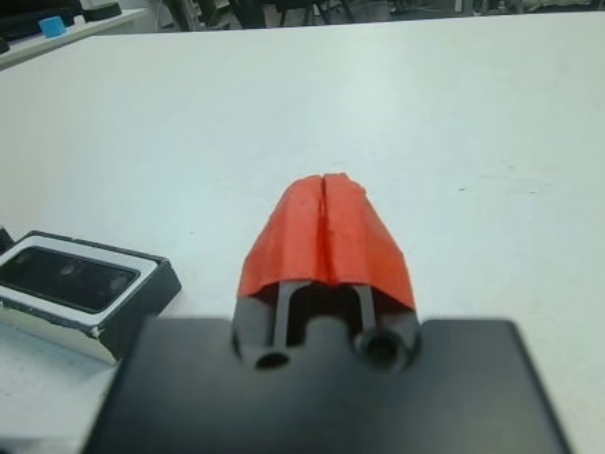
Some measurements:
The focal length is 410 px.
Need depth of pixel (276, 155) from the camera.
(1) 639 mm (2) 330 mm (3) 171 mm (4) 1237 mm
2
Check whether pixel (48, 253) lies at a greater depth than pixel (506, 36).
(1) No (2) Yes
1
What's the distance to pixel (582, 268) from the camera position?
(1) 183 mm (2) 266 mm
1
